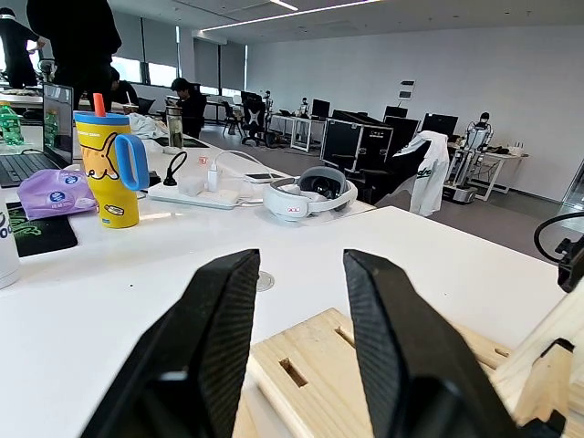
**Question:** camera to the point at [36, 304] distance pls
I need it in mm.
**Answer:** approximately 343 millimeters

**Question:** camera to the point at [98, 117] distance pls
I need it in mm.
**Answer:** approximately 469 millimeters

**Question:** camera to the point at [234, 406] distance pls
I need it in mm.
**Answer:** approximately 71 millimeters

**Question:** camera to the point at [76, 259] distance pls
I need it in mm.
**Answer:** approximately 441 millimeters

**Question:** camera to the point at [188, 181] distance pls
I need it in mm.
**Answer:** approximately 703 millimeters

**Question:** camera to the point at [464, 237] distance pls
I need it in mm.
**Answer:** approximately 725 millimeters

